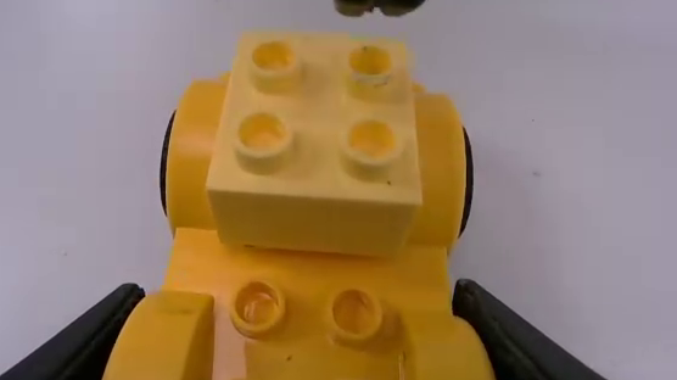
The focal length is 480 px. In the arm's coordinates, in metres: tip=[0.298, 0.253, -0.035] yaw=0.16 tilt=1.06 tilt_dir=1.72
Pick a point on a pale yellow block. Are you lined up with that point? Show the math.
Pale yellow block: pixel (313, 214)
Going straight down, the gripper lands at: (295, 309)
Gap right in the image ≈ 0.003 m
Gap up in the image ≈ 0.008 m
Image right, in the arm's axes = (cos(yaw), sin(yaw)) = (cos(0.16), sin(0.16)) = (0.987, 0.159)
Image up, in the arm's axes = (-sin(yaw), cos(yaw)) = (-0.159, 0.987)
Move = gap right * image right + gap up * image up = 0.003 * (0.987, 0.159) + 0.008 * (-0.159, 0.987) = (0.002, 0.008) m
New position = tip + move = (0.298, 0.253) + (0.002, 0.008) = (0.300, 0.261) m
Length of the move = sqrt(0.002^2 + 0.008^2) = 0.008 m
Lined up (within 0.02 m)? 0.008 < 0.02, so yes
